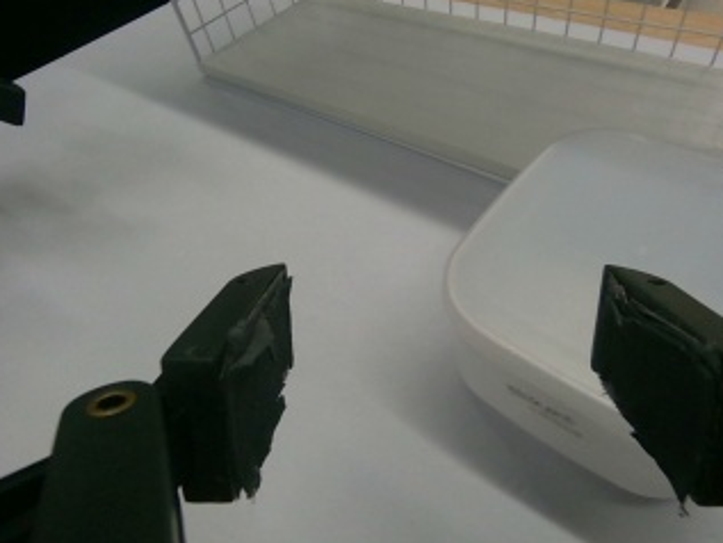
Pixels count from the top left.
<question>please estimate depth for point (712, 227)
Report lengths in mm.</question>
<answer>approx. 176 millimeters</answer>
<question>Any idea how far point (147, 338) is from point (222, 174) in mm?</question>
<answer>approx. 128 millimeters</answer>
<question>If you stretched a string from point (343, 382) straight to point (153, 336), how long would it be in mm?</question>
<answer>approx. 107 millimeters</answer>
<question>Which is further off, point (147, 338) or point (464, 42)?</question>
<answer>point (464, 42)</answer>
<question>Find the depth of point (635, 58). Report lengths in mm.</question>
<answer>approx. 329 millimeters</answer>
